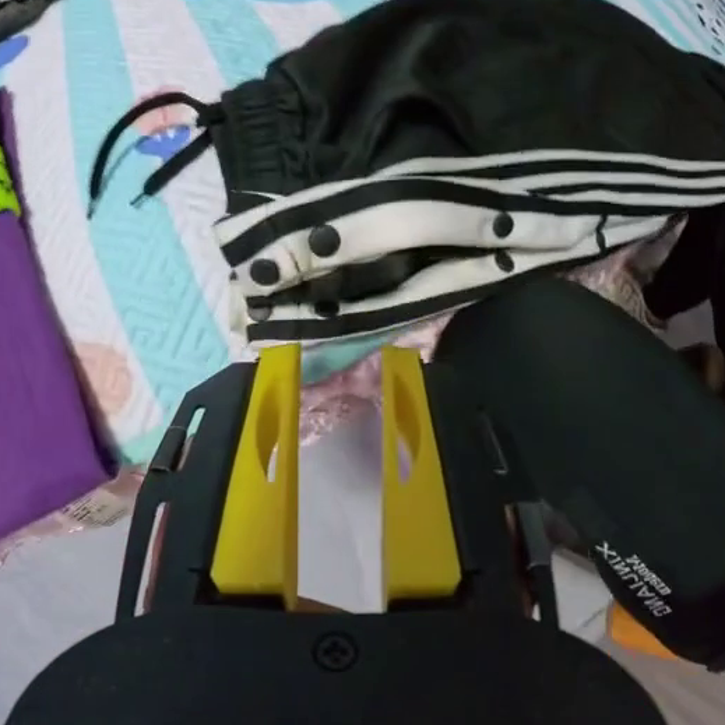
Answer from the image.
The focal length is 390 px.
The point at (203,10): more than 10 centimeters from the lens or not?
Answer: yes
The point at (190,352): more than 10 centimeters from the lens or not?
Answer: yes
The point at (42,268): more than 40 centimeters from the lens or not?
Answer: no
The point at (442,586): more than 5 centimeters from the lens or not?
Answer: yes
The point at (99,197): more than 60 centimeters from the lens or not?
Answer: no
The point at (228,115): more than 19 centimeters from the lens or not?
Answer: yes
What's the range from the camera to the point at (655,326)?
Answer: 94.2 centimeters
